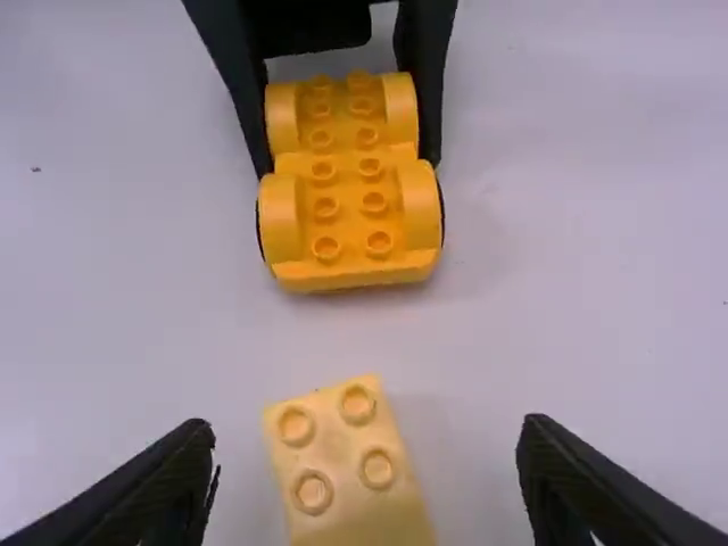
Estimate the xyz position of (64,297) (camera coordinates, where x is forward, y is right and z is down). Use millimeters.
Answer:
(159, -108, 7)

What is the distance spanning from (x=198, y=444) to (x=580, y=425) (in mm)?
106

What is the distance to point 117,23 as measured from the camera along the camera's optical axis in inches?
9.84

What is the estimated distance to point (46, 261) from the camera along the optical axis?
16.7 cm

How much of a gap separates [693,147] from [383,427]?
0.589 ft

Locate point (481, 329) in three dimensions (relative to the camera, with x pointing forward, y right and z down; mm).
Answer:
(147, 38, 17)

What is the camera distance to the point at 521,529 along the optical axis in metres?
0.117

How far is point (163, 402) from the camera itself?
0.138 m

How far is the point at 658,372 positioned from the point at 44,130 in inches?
10.54

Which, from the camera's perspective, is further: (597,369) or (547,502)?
(597,369)

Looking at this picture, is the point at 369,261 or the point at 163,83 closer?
the point at 369,261

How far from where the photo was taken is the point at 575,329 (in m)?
0.146

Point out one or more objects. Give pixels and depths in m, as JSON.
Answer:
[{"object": "pale brick", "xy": [347, 477], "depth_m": 0.105}]

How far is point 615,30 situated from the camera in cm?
23.2

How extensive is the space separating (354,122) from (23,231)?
137 millimetres

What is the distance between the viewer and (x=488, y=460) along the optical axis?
0.415 ft

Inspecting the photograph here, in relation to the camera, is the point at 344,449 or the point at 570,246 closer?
the point at 344,449

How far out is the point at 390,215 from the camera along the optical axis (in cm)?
14.5
